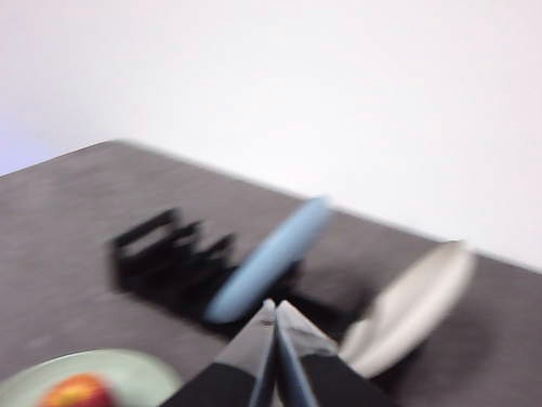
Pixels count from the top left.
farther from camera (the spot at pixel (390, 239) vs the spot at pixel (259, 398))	The spot at pixel (390, 239).
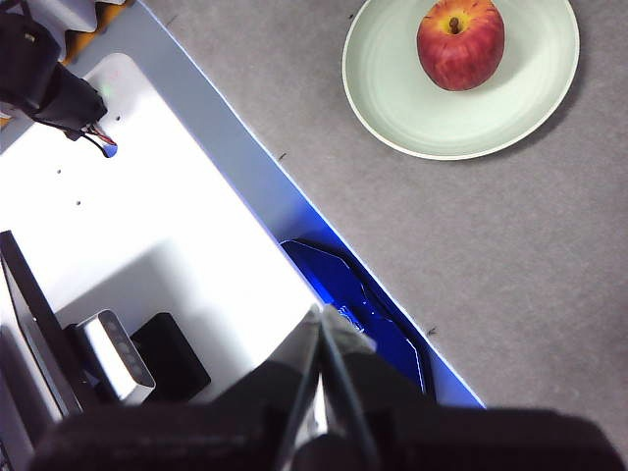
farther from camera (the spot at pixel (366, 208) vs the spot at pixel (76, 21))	The spot at pixel (76, 21).
